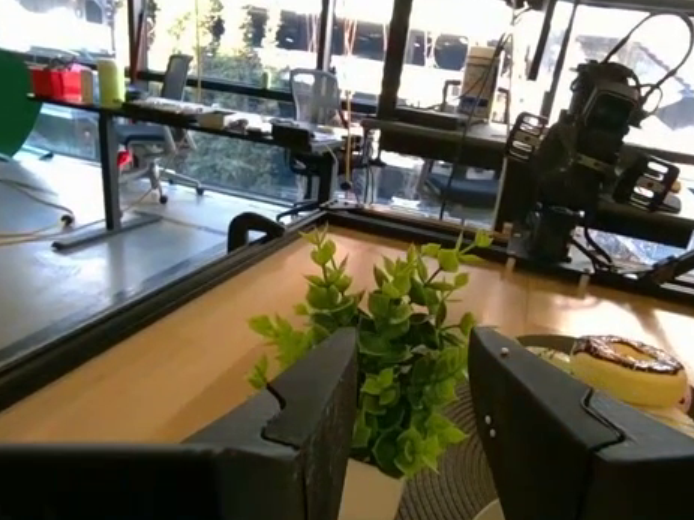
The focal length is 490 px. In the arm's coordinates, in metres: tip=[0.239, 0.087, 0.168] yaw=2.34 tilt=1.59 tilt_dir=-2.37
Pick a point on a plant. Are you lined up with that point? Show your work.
Plant: pixel (390, 340)
Where the gripper would land if lowered vertically: below the picture
Offset right in the picture ≈ 0.005 m
Offset up in the picture ≈ 0.104 m
Picture right, in the arm's axes = (cos(yaw), sin(yaw)) = (cos(2.34), sin(2.34)) = (-0.696, 0.718)
Picture up, in the arm's axes = (-sin(yaw), cos(yaw)) = (-0.718, -0.696)
Move = offset right × picture right + offset up × picture up = 0.005 × (-0.696, 0.718) + 0.104 × (-0.718, -0.696) = (-0.078, -0.069) m
New position = tip + move = (0.239, 0.087) + (-0.078, -0.069) = (0.161, 0.018) m
Distance to move = √((-0.078)² + (-0.069)²) = 0.104 m
Lined up (within 0.02 m)? 0.104 ≥ 0.02, so no
